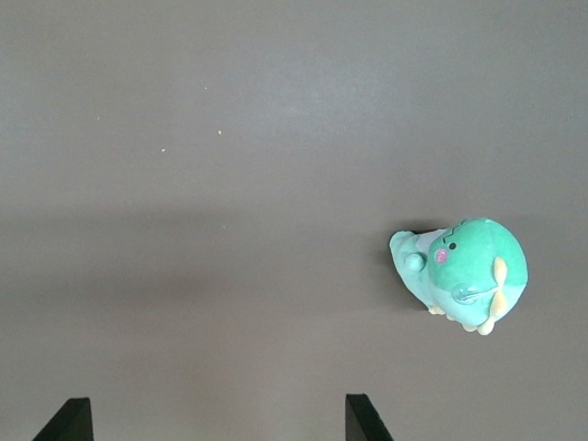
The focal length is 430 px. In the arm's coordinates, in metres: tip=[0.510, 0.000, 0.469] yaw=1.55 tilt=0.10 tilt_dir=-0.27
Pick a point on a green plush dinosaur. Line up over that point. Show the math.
Green plush dinosaur: pixel (462, 270)
Spot straight below the gripper: (245, 218)
Error right in the image ≈ 0.243 m
Error up in the image ≈ -0.034 m
Image right, in the arm's axes = (cos(yaw), sin(yaw)) = (cos(1.55), sin(1.55)) = (0.021, 1.000)
Image up, in the arm's axes = (-sin(yaw), cos(yaw)) = (-1.000, 0.021)
Move = error right × image right + error up × image up = 0.243 × (0.021, 1.000) + (-0.034) × (-1.000, 0.021) = (0.039, 0.242) m
Target = tip + move = (0.510, 0.000) + (0.039, 0.242) = (0.549, 0.242) m
Distance to move = √(0.039² + 0.242²) = 0.245 m
Already lined up (within 0.02 m)? 0.245 ≥ 0.02, so no
